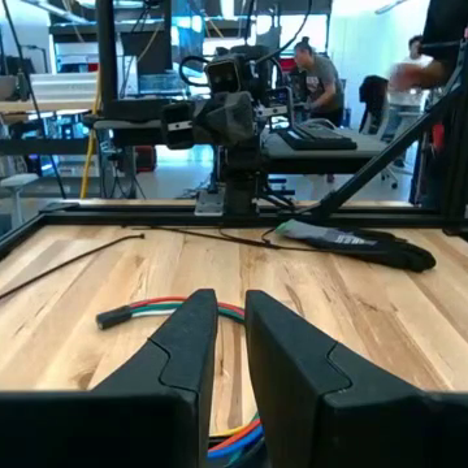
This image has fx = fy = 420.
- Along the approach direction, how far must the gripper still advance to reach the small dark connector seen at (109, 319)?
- Approx. 30.4 centimeters.
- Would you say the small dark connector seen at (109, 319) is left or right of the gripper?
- Left, that's it.
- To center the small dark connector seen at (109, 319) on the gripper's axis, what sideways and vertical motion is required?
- Shift 10.5 centimeters left and 18.4 centimeters down.
